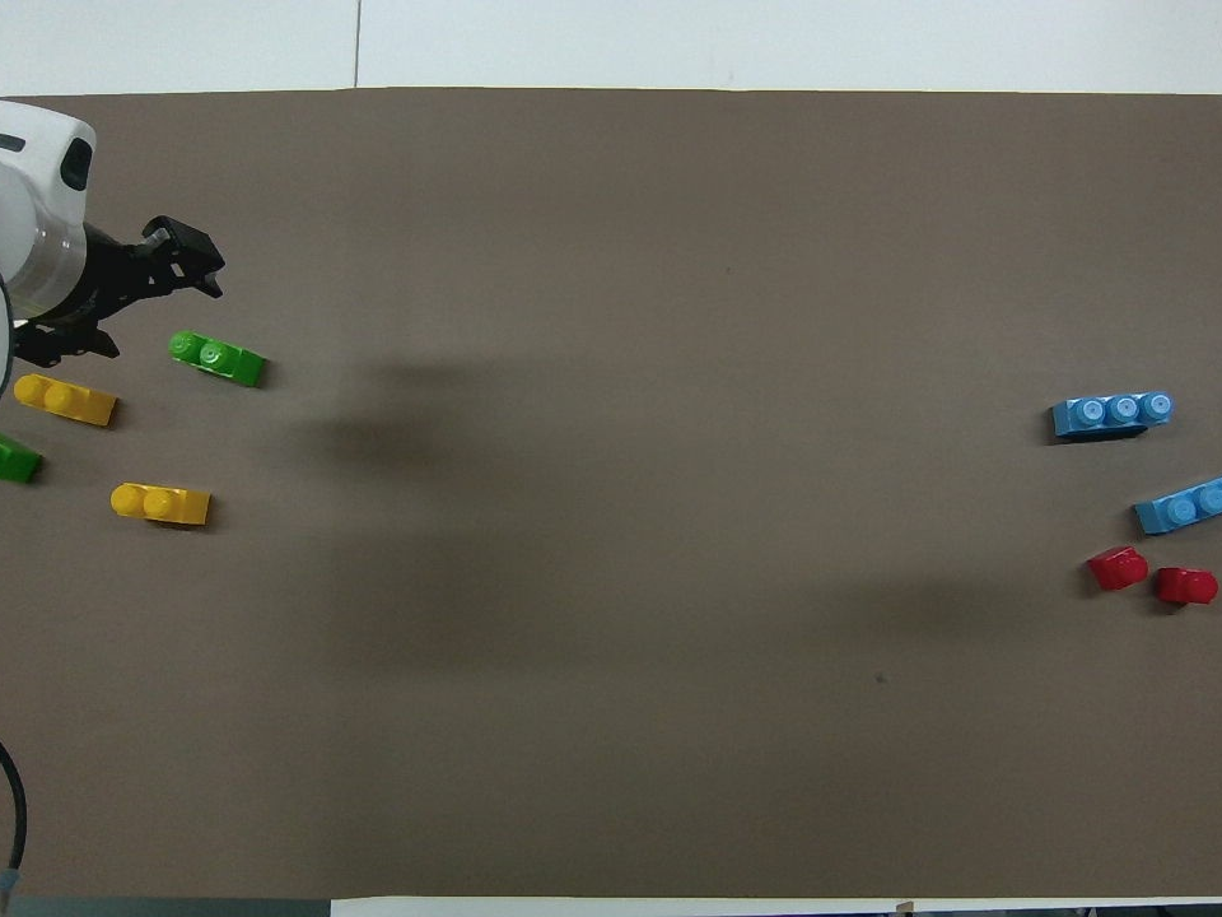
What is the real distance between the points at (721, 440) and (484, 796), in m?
0.405
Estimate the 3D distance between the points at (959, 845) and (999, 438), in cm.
38.7
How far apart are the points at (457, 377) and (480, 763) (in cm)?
37.4
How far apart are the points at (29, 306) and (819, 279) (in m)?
0.633
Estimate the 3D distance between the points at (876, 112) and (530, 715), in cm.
69.2
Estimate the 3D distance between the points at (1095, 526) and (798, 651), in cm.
31.4
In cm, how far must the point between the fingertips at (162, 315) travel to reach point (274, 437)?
17.9
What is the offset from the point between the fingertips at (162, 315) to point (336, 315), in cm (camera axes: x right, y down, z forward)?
6.6, -2.8, 17.0
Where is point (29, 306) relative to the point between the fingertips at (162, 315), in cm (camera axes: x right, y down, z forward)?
3.9, 2.5, -18.5
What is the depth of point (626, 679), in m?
0.836
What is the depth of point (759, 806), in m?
0.818
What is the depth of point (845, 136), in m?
0.895
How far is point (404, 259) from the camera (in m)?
0.882
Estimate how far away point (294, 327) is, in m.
0.875
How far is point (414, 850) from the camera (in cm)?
81.5
